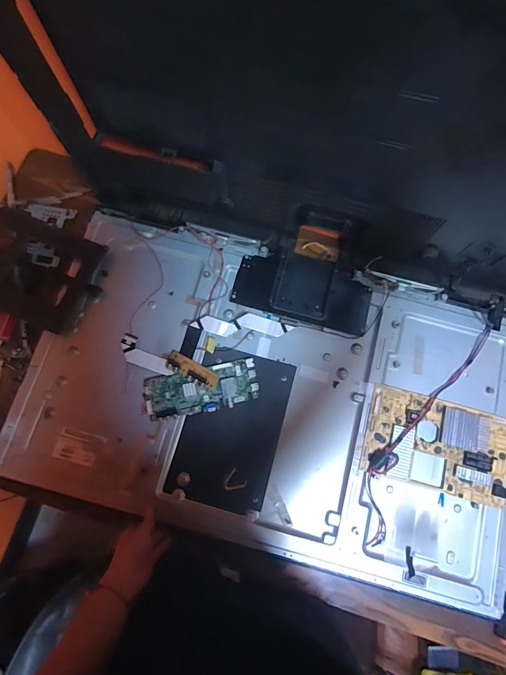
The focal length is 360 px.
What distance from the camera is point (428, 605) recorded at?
1.984 feet

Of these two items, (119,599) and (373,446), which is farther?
(373,446)

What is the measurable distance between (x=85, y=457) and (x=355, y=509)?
50.2cm

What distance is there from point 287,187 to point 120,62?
0.947 ft

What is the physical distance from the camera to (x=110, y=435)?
2.180 ft

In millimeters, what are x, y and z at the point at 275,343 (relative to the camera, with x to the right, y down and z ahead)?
(45, 12, 713)

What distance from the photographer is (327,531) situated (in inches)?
24.74

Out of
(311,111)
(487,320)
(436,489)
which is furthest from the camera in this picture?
(487,320)

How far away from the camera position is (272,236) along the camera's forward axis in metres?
0.756

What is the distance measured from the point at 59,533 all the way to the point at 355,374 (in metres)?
1.191

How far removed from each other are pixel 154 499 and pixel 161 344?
28.5 centimetres

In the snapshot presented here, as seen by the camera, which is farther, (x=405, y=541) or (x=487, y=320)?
(x=487, y=320)

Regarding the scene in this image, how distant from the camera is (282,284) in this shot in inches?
28.70

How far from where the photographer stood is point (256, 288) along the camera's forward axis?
73.4 centimetres

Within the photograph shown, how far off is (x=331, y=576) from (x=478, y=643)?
25.8 centimetres

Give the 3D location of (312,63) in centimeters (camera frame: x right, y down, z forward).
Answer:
(6.9, -31.4, 40.8)

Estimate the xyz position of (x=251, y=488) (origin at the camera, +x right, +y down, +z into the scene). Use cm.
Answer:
(-0.2, 27.5, 64.5)

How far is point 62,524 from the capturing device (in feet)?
4.100

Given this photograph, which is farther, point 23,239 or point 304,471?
point 23,239

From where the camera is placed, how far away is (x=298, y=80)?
43.7 cm

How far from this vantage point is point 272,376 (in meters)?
0.693

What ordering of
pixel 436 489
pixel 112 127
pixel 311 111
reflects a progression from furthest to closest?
pixel 436 489 > pixel 112 127 > pixel 311 111

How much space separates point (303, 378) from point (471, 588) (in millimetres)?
454
